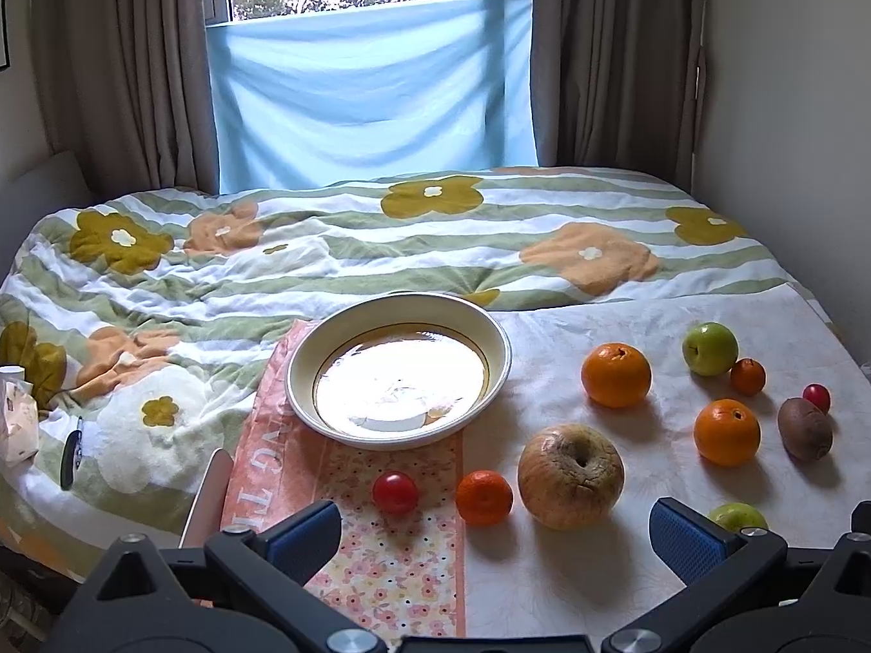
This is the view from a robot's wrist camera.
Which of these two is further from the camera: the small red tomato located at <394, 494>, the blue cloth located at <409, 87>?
The blue cloth.
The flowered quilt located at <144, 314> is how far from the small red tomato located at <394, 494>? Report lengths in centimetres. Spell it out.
Ninety-one centimetres.
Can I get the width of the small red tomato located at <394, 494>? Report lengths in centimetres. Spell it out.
Three centimetres.
